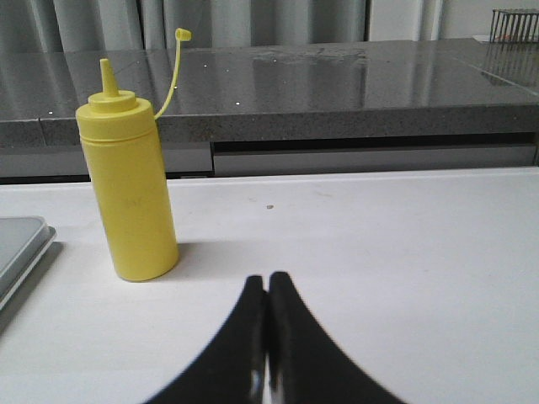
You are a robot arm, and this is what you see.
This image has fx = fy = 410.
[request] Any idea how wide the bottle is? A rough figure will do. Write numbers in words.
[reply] six centimetres
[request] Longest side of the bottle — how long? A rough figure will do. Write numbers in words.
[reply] twenty centimetres
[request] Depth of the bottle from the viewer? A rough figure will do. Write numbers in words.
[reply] thirty-three centimetres
